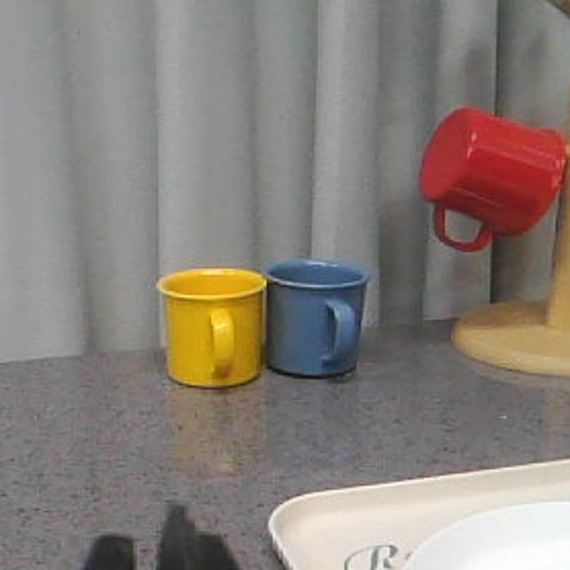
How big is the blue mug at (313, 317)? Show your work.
True size ≈ 6.7 cm
Opposite edges: (267, 317), (361, 317)
Apparent size = 361 - 267 = 94 px
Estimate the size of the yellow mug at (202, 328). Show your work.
True size ≈ 6.6 cm
Opposite edges: (167, 328), (263, 328)
Apparent size = 263 - 167 = 96 px
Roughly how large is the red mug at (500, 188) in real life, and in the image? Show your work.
True size ≈ 8.9 cm
Opposite edges: (423, 166), (549, 202)
Apparent size = √((549 - 423)² + (202 - 166)²) = 131 px
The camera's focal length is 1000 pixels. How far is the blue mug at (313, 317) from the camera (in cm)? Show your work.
Distance from the camera = focal length × true size / apparent size = 1000 × 6.7 / 94 = 71.3 cm
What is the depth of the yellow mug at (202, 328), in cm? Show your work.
Distance from the camera = focal length × true size / apparent size = 1000 × 6.6 / 96 = 68.8 cm
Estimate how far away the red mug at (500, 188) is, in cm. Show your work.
Distance from the camera = focal length × true size / apparent size = 1000 × 8.9 / 131 = 67.9 cm
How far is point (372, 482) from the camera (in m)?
0.55
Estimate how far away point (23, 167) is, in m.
0.72
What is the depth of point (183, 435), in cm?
61.9
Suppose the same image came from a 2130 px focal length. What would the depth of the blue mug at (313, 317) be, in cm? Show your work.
Distance from the camera = focal length × true size / apparent size = 2130 × 6.7 / 94 = 151.8 cm
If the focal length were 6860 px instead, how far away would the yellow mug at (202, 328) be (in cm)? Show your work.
Distance from the camera = focal length × true size / apparent size = 6860 × 6.6 / 96 = 471.6 cm
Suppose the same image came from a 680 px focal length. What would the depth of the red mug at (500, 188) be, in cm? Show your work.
Distance from the camera = focal length × true size / apparent size = 680 × 8.9 / 131 = 46.2 cm
